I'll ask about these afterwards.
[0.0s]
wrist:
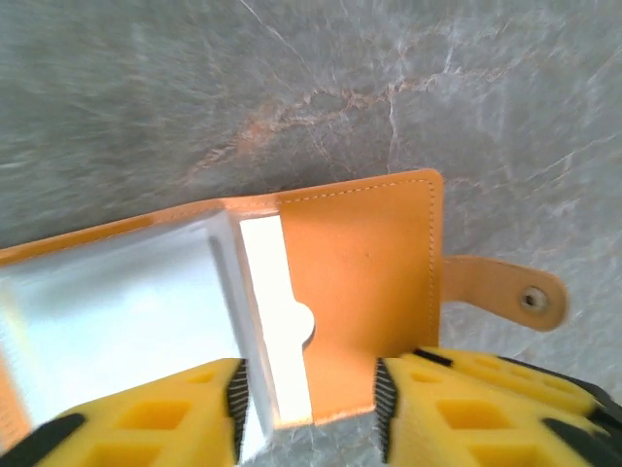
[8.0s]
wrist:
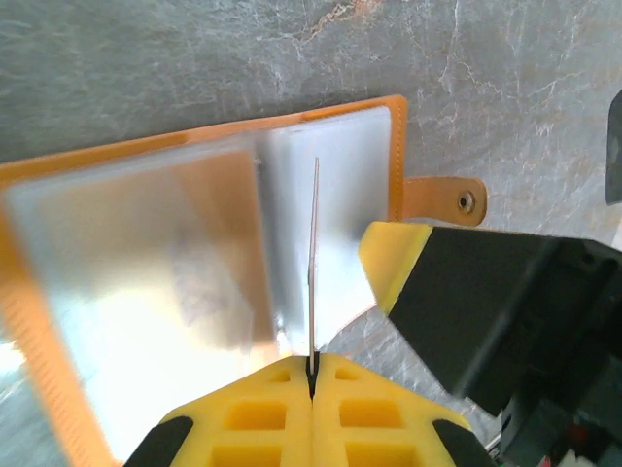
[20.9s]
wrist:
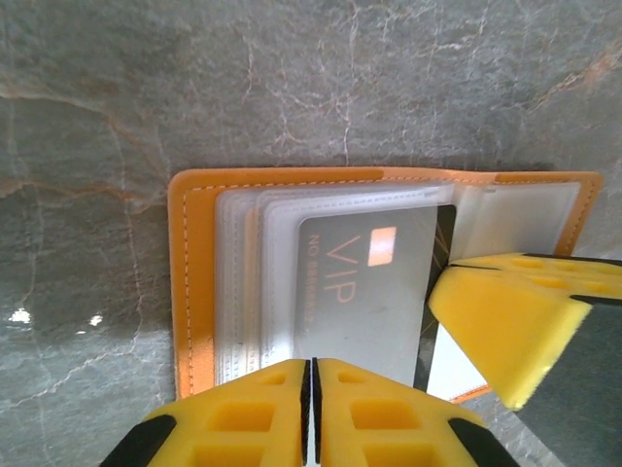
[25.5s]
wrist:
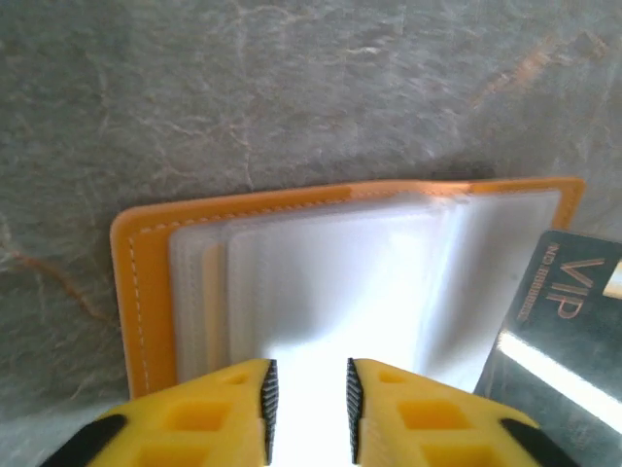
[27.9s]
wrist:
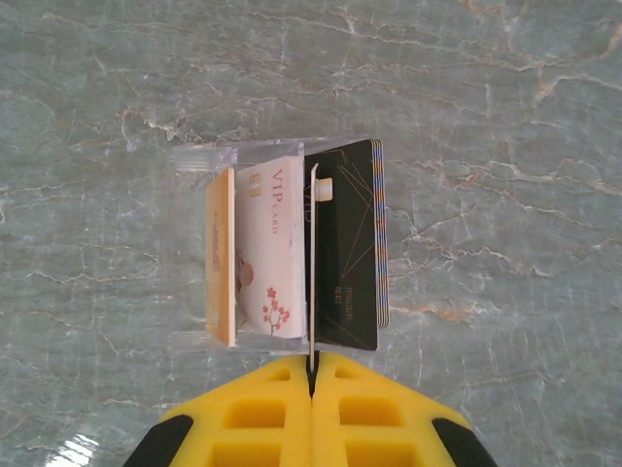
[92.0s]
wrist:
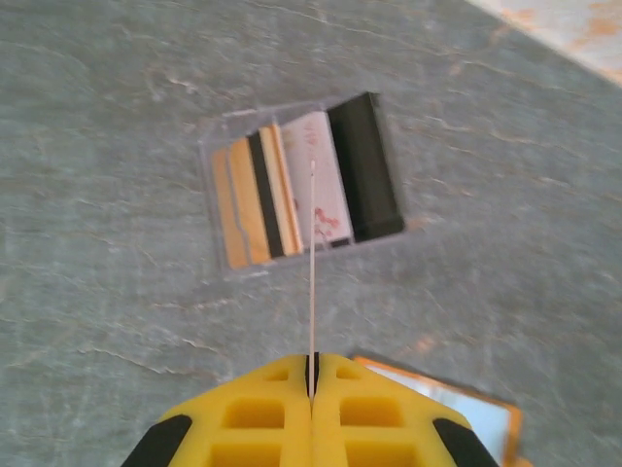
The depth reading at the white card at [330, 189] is 9.8 inches.
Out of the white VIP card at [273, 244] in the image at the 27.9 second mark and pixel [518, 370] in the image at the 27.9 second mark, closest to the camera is the white VIP card at [273, 244] in the image at the 27.9 second mark.
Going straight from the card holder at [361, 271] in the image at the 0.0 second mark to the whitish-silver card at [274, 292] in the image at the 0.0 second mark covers 1.3 inches.
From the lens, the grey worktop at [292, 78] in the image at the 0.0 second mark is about 5.4 inches away.
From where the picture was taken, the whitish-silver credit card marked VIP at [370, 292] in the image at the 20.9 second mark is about 4.7 inches away.
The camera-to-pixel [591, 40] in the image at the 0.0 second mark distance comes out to 8.3 inches.
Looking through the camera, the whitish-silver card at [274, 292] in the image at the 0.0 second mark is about 5.4 inches away.
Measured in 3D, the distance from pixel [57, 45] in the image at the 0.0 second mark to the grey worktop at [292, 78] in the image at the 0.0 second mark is 2.8 inches.
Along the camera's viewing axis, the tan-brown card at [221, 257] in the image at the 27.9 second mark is 7.6 inches out.
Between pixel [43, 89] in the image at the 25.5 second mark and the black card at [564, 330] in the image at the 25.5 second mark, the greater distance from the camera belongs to the black card at [564, 330] in the image at the 25.5 second mark.
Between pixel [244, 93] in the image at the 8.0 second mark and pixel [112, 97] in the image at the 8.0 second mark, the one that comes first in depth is pixel [112, 97] in the image at the 8.0 second mark.
